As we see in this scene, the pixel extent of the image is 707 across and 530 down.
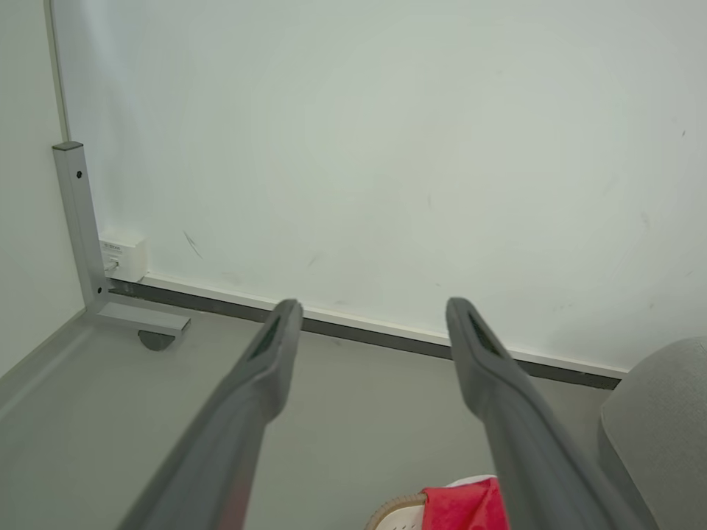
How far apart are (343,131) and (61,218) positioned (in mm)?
491

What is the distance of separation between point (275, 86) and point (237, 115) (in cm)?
8.9

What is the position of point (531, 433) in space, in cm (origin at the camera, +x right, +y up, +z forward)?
(3.2, -3.1, 6.2)

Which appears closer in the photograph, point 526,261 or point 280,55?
point 280,55

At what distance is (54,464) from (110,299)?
0.311 meters

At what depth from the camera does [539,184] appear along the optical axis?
2.178 feet

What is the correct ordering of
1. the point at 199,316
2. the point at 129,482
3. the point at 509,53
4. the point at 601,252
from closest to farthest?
the point at 129,482 < the point at 509,53 < the point at 601,252 < the point at 199,316

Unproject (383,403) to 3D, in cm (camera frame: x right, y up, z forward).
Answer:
(6.2, -28.4, 71.7)

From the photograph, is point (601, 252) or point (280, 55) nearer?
point (280, 55)

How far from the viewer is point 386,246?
0.749 m

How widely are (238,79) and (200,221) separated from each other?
11.41 inches

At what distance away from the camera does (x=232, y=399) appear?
0.239ft

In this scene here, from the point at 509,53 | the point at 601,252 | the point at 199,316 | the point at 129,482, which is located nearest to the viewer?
the point at 129,482

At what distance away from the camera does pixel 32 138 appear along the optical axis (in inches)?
19.83

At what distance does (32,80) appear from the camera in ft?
1.598

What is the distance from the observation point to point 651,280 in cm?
73.1

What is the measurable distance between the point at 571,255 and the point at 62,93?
0.936 metres

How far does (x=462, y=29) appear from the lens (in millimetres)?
568

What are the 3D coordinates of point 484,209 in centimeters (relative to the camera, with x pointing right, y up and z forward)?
(25.7, 10.9, 69.5)

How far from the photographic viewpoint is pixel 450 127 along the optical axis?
0.635 metres

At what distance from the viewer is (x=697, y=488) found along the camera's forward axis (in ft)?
1.401

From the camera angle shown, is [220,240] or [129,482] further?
[220,240]

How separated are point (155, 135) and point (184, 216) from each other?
0.161 metres
